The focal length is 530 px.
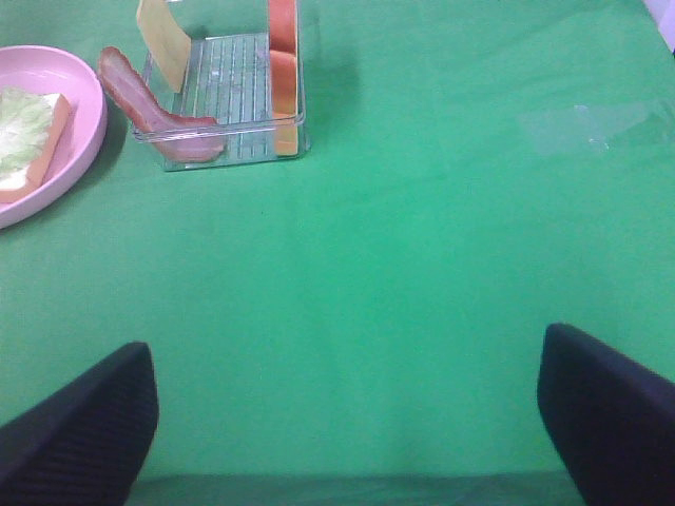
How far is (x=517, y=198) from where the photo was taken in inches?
15.44

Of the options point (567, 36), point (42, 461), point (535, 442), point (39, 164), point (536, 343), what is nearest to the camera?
point (42, 461)

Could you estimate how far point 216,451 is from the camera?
0.311 m

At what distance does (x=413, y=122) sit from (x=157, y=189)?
0.217 m

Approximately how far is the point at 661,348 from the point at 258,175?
0.302 meters

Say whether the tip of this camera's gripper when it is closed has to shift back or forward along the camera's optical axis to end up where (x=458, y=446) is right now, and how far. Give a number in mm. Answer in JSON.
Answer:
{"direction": "forward", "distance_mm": 182}

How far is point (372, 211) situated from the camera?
1.298 feet

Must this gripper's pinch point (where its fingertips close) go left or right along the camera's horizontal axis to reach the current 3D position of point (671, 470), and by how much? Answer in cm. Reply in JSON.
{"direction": "right", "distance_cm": 4.8}

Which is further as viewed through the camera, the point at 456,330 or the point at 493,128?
the point at 493,128

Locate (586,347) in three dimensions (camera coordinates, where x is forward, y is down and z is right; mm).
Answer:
(103, 22, 48)

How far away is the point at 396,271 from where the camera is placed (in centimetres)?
36.6

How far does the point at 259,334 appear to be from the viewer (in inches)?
13.72

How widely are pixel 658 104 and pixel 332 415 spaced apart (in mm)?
358

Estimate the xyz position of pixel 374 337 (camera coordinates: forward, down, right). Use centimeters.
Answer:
(34.1, 6.7, 2.4)

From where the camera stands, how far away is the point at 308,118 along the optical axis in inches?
17.90

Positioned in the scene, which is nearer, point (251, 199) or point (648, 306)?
point (648, 306)

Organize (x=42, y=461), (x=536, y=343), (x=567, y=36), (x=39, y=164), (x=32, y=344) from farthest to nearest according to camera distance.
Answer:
(x=567, y=36) > (x=39, y=164) > (x=32, y=344) > (x=536, y=343) > (x=42, y=461)

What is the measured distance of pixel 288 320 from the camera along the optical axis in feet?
1.155

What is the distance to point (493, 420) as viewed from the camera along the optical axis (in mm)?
308

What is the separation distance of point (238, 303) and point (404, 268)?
0.383 feet

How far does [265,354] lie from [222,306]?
0.048m

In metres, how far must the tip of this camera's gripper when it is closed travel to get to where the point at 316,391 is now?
0.215

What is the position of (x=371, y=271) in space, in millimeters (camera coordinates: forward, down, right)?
(368, 26, 24)

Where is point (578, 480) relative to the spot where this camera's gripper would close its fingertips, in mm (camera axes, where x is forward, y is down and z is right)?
(-15, 18, 47)

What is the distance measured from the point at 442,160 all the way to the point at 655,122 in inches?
6.75

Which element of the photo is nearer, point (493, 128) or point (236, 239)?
point (236, 239)

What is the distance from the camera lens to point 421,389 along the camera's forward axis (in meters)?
0.321
